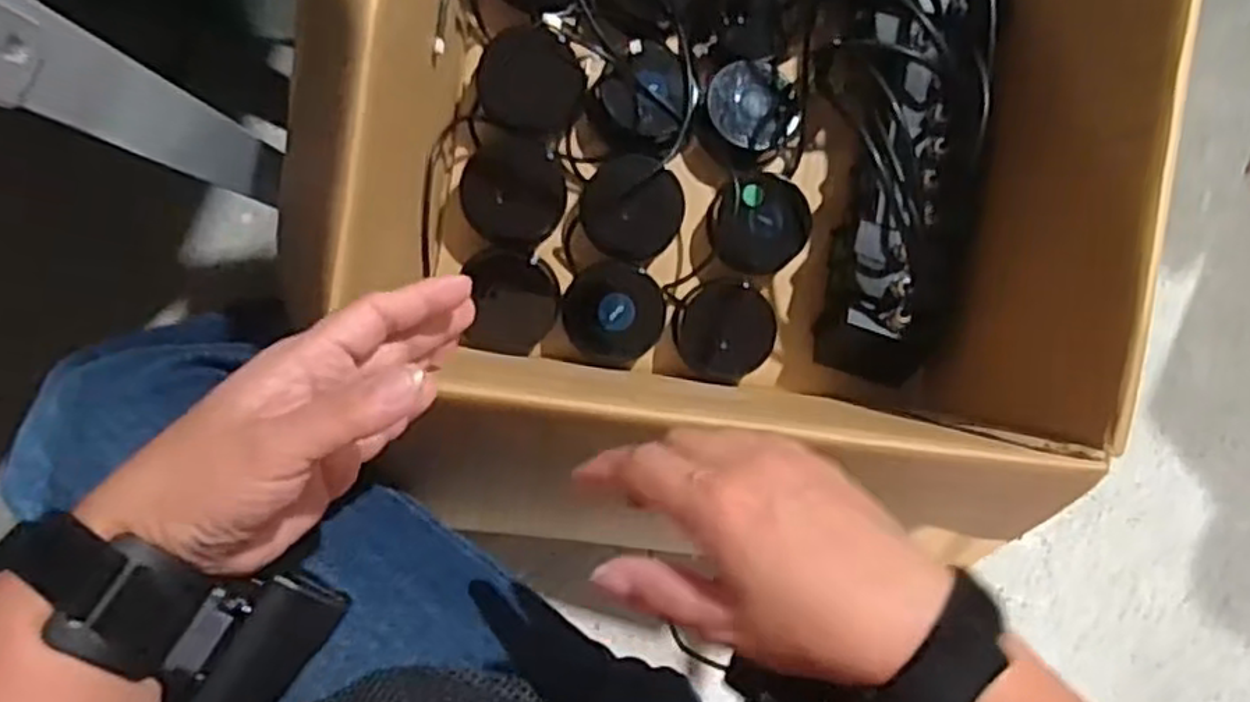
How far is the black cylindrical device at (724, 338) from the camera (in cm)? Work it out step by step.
Edge pixels: (722, 278), (722, 384)
Physical size: about 7.9 cm
Apparent size = 384 - 278 = 106 px
Focal length: about 870 px
Distance = focal length * physical size / apparent size = 870 * 7.9 / 106 = 64.8 cm
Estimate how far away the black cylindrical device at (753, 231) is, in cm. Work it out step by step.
Edge pixels: (706, 224), (811, 224)
Physical size: about 7.7 cm
Apparent size = 811 - 706 = 105 px
Distance = focal length * physical size / apparent size = 870 * 7.7 / 105 = 63.8 cm
